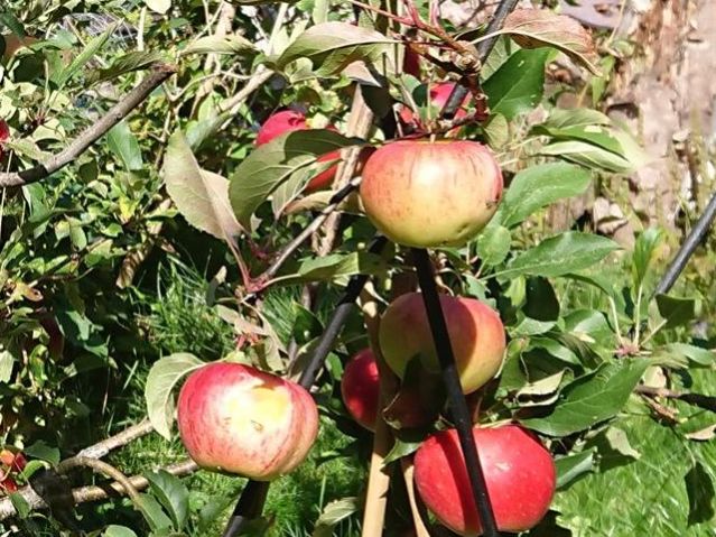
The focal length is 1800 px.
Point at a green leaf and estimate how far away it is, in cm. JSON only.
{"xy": [591, 398], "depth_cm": 103.9}
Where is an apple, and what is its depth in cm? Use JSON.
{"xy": [245, 420], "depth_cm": 95.6}
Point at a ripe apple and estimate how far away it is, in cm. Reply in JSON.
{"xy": [431, 191], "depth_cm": 85.4}
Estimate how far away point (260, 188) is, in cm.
95.2
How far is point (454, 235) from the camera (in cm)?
86.4
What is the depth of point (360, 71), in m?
0.906
